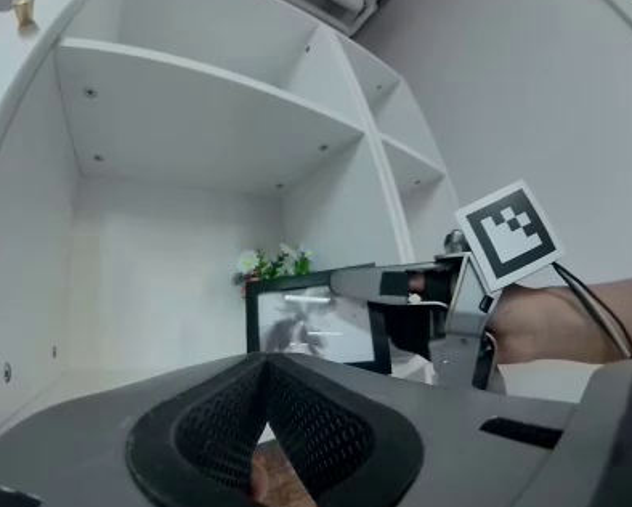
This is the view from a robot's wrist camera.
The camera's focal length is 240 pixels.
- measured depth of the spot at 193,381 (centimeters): 7.5
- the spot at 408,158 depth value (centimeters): 43.1
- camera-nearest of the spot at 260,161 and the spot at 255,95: spot at 255,95
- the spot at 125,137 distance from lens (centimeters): 22.6
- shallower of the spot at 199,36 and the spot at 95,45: spot at 95,45
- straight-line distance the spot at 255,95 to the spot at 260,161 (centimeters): 13.4
